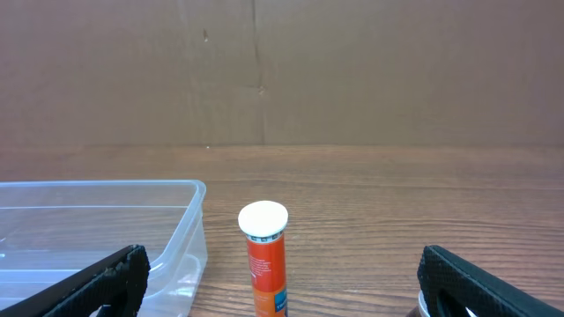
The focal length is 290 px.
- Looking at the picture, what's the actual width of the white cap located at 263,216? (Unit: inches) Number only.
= 1.3
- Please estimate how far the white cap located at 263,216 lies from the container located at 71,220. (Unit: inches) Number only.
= 12.1
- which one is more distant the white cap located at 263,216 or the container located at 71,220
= container
